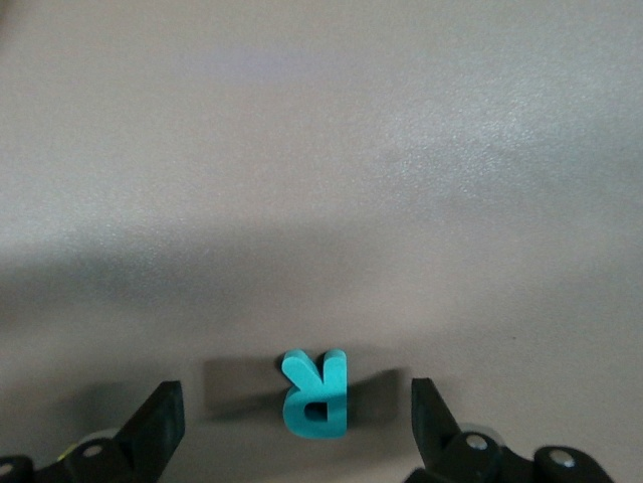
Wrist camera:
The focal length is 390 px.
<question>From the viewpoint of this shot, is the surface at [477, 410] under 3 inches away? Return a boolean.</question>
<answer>false</answer>
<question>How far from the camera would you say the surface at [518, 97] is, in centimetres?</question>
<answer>14.8 centimetres</answer>
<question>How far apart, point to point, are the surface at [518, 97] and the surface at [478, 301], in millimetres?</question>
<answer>81 millimetres</answer>
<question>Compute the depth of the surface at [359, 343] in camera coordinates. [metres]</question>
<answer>0.158 metres</answer>
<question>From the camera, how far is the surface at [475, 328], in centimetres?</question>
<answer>15.7 centimetres</answer>
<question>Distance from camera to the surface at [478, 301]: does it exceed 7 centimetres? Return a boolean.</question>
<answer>true</answer>
